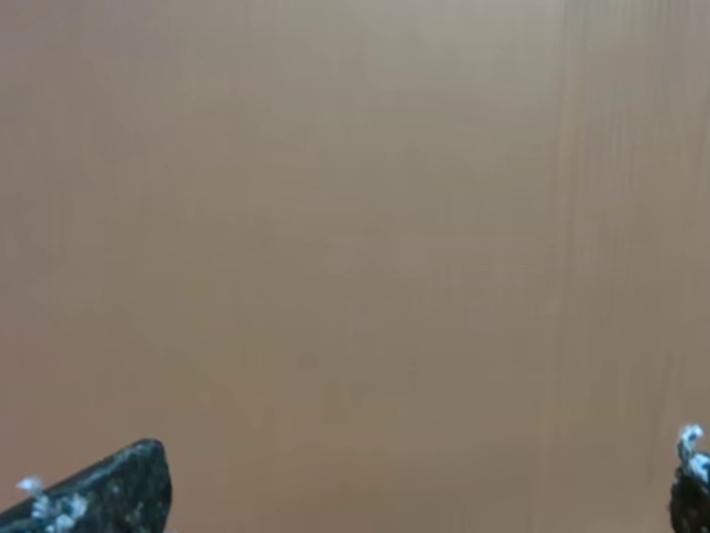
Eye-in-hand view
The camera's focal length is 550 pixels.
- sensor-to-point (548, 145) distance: 496 mm.
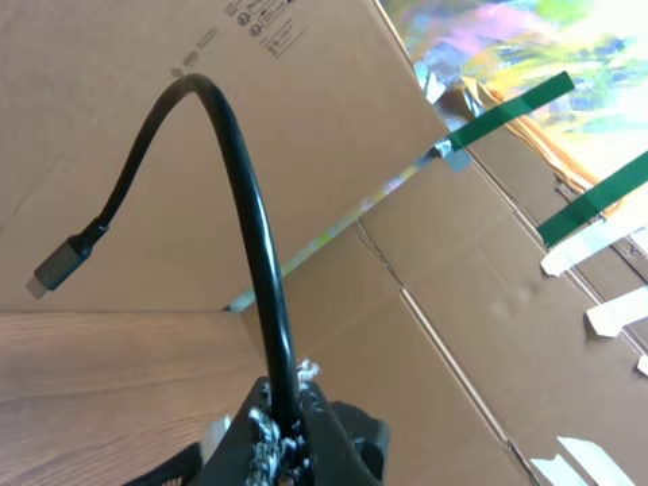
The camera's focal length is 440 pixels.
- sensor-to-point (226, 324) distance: 1189 mm.
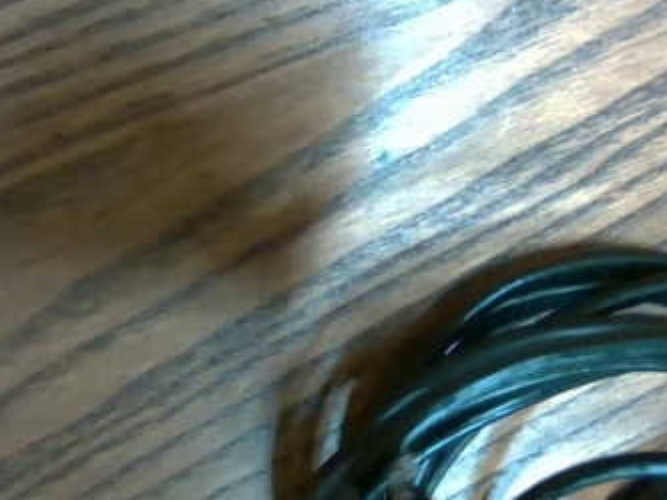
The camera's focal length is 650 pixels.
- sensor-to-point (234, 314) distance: 122 mm.
